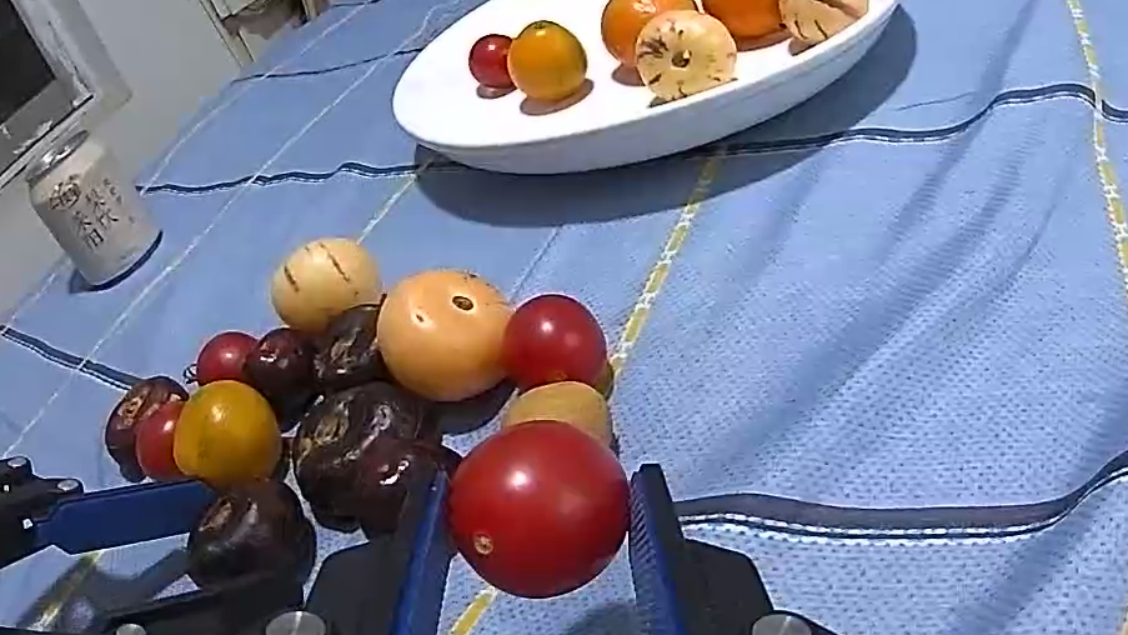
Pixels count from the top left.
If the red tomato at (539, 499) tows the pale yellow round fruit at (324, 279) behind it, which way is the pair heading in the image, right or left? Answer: right
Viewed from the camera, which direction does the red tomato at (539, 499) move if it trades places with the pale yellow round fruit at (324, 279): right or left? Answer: left
